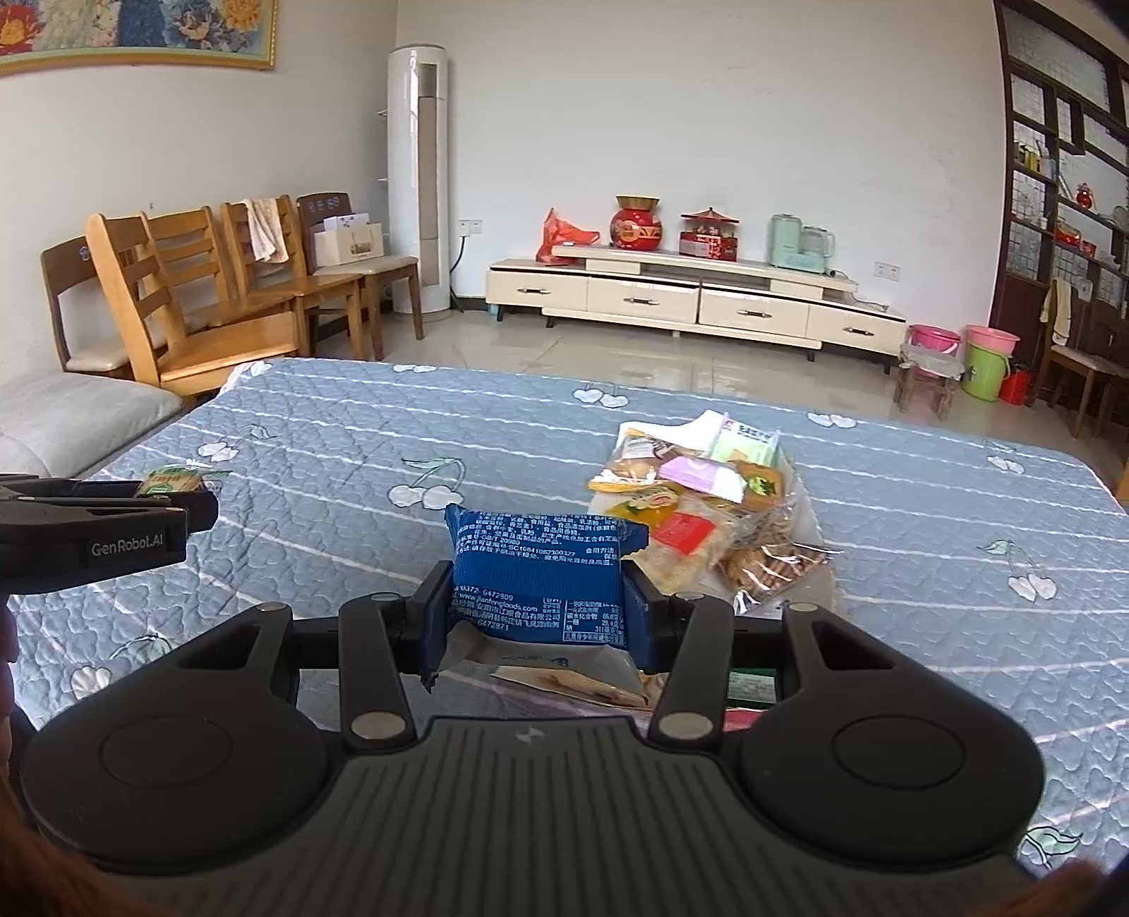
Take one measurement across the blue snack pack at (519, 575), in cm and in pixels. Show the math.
True size: about 4.1 cm
Edge pixels: (454, 571), (623, 583)
Apparent size = sqrt((623 - 454)^2 + (583 - 571)^2) = 169 px
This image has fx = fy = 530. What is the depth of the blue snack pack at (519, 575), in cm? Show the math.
Distance from the camera = focal length * true size / apparent size = 530 * 4.1 / 169 = 12.9 cm
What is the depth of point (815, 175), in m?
2.262
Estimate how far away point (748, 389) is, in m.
2.167
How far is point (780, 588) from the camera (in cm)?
29.1
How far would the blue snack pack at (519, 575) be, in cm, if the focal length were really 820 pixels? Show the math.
Distance from the camera = focal length * true size / apparent size = 820 * 4.1 / 169 = 19.9 cm
